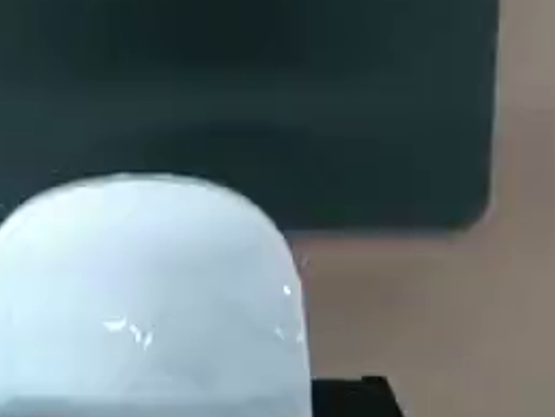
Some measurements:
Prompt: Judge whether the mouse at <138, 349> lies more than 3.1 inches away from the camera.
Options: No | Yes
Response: Yes

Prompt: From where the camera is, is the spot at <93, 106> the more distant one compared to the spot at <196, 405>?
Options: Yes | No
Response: Yes

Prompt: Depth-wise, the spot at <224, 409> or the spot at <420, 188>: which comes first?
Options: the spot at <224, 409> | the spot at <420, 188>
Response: the spot at <224, 409>

